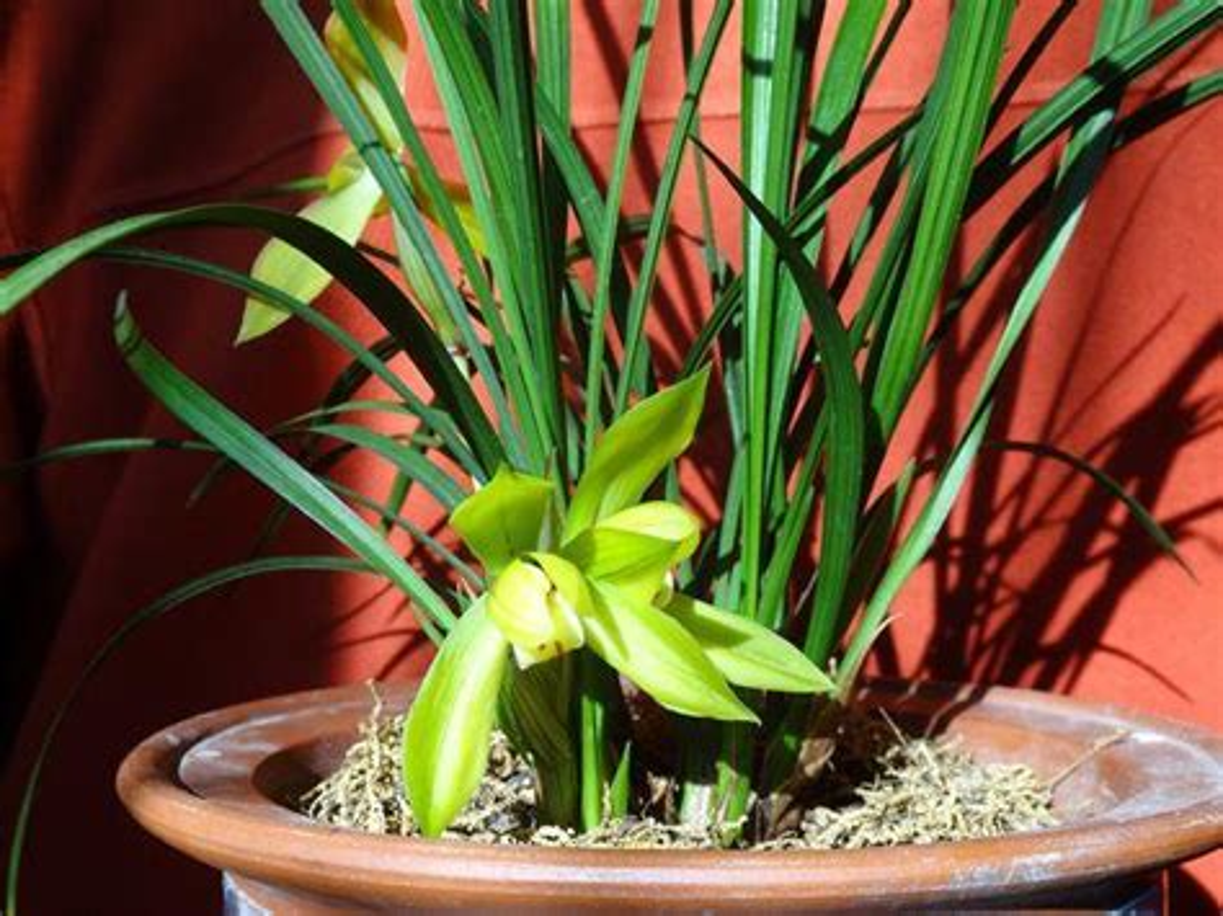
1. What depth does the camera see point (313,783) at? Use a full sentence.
The distance from the camera to point (313,783) is 44.6 centimeters.
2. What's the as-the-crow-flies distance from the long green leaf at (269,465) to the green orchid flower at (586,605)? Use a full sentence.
The distance from the long green leaf at (269,465) to the green orchid flower at (586,605) is 6.2 centimeters.
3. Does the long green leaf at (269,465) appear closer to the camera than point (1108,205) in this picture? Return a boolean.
true
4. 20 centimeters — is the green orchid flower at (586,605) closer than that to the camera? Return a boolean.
false
